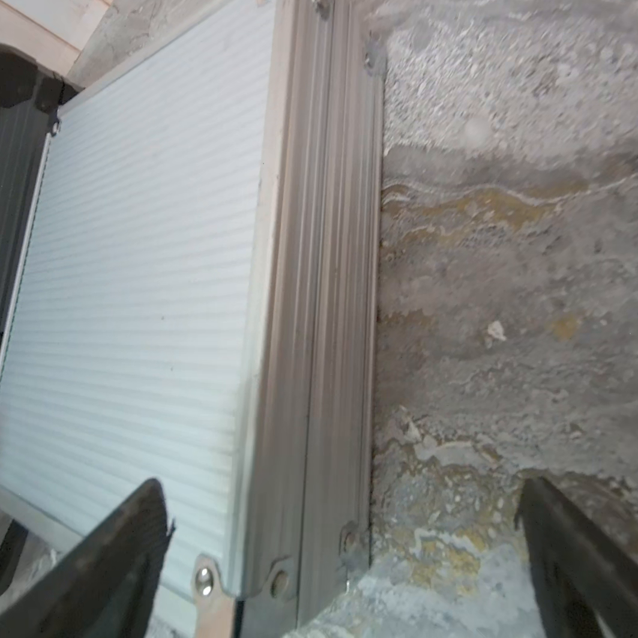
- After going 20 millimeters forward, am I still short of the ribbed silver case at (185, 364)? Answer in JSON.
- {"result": true}
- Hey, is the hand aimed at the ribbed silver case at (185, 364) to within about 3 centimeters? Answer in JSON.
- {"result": false}
